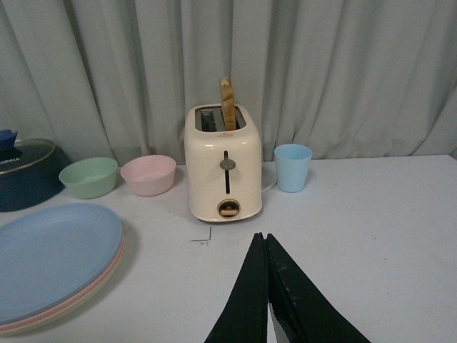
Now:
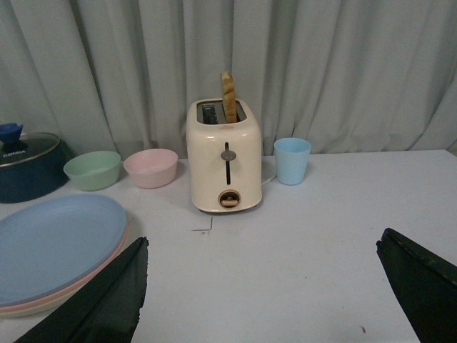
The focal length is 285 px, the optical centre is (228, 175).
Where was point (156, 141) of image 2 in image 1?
[154, 147]
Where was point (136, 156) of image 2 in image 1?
[133, 162]
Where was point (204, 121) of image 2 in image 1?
[203, 128]
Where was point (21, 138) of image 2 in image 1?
[16, 145]
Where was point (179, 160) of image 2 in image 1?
[177, 166]
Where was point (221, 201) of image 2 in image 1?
[220, 211]
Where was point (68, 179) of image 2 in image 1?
[64, 187]
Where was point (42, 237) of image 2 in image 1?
[36, 248]
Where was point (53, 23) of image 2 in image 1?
[47, 28]
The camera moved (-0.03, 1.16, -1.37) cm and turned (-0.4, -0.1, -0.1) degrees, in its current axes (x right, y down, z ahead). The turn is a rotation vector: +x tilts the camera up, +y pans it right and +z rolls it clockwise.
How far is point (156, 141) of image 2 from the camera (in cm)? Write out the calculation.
Same point in image 1: (154, 147)
Lens distortion: small
Without the rotation = (154, 147) rotated by (0.4, 0.1, 0.1) degrees = (155, 145)
Disparity in y = 145 - 141 = 4 px, too small to triangulate
Estimated depth: about 69.5 cm
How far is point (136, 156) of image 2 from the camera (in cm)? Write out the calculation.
Same point in image 1: (133, 162)
Lens distortion: small
Without the rotation = (133, 162) rotated by (0.4, 0.1, 0.1) degrees = (134, 160)
Disparity in y = 160 - 156 = 4 px, too small to triangulate
Estimated depth: about 66.8 cm
